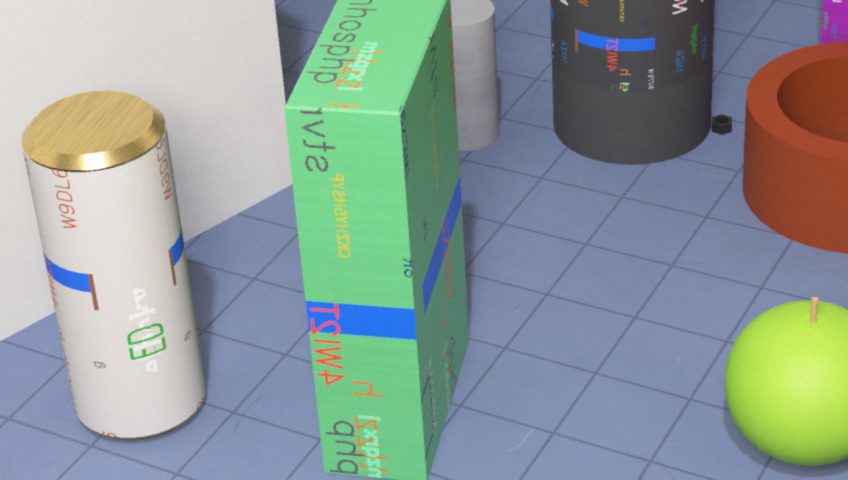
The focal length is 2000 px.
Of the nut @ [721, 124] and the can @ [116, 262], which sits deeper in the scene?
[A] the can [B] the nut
[B]

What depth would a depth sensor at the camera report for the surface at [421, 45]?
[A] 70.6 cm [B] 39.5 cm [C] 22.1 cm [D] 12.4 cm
[A]

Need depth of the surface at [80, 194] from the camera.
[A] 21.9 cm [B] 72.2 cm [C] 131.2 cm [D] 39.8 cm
[B]

